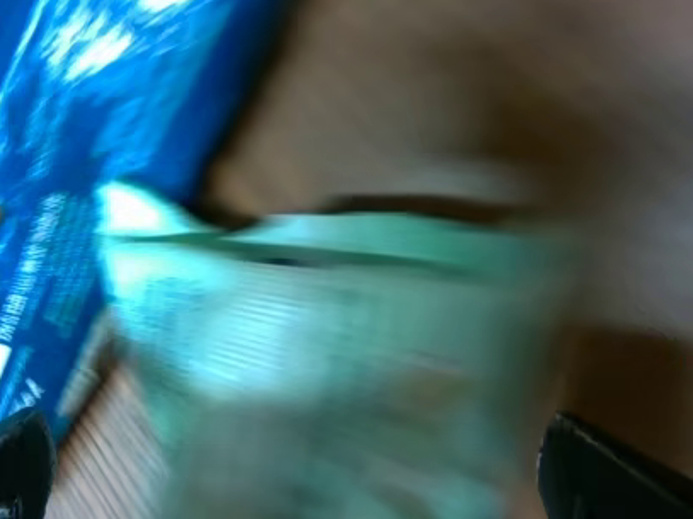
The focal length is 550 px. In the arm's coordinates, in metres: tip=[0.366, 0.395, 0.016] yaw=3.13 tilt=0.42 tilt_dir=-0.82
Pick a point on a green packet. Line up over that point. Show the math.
Green packet: pixel (337, 334)
Spot straight below the gripper: (326, 387)
Error right in the picture ≈ 0.002 m
Error up in the picture ≈ 0.012 m
Picture right, in the arm's axes = (cos(yaw), sin(yaw)) = (cos(3.13), sin(3.13)) = (-1.000, 0.012)
Picture up, in the arm's axes = (-sin(yaw), cos(yaw)) = (-0.012, -1.000)
Move = error right × picture right + error up × picture up = 0.002 × (-1.000, 0.012) + 0.012 × (-0.012, -1.000) = (-0.002, -0.012) m
Target = tip + move = (0.366, 0.395) + (-0.002, -0.012) = (0.364, 0.383) m
Distance to move = √((-0.002)² + (-0.012)²) = 0.012 m
Lined up to begin with (within 0.02 m)? 0.012 < 0.02, so yes
